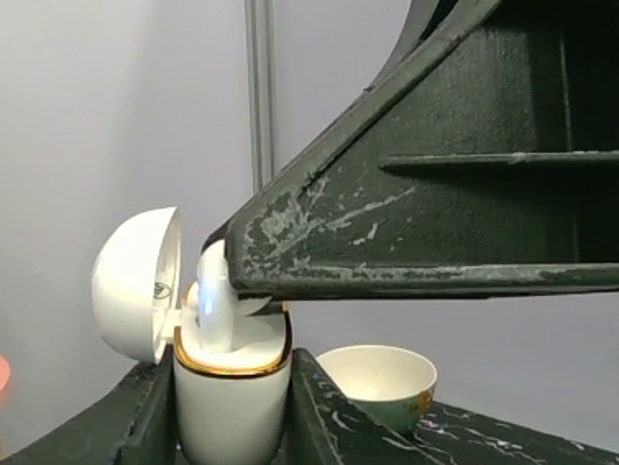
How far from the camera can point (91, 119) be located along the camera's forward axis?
0.758 meters

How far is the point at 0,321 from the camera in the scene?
684 mm

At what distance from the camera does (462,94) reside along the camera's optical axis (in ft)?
0.421

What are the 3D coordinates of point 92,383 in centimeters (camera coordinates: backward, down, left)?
(-80.8, 19.9, 28.6)

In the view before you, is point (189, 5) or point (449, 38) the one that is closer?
point (449, 38)

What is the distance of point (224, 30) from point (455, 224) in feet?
2.859

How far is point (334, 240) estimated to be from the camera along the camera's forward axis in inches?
4.59

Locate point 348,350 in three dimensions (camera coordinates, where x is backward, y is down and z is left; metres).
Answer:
(-0.856, 0.158, -0.052)

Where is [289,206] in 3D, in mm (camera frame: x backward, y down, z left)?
(-114, -5, 4)

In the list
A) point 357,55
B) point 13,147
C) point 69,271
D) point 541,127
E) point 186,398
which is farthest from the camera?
point 357,55

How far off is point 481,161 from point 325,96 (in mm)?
844

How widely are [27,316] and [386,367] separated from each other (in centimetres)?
45.7

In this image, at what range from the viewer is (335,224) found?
117 mm

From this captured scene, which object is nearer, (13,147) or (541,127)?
(541,127)

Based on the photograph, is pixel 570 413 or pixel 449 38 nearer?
pixel 449 38

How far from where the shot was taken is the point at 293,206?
0.115 m

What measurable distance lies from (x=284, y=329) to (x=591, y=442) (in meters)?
0.763

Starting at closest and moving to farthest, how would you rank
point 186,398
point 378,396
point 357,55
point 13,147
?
point 186,398
point 13,147
point 378,396
point 357,55

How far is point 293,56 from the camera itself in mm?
964

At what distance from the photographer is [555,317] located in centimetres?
82.7

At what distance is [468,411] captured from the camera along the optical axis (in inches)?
32.98

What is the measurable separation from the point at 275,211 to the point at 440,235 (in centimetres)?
3.2

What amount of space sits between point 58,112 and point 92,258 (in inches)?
7.23
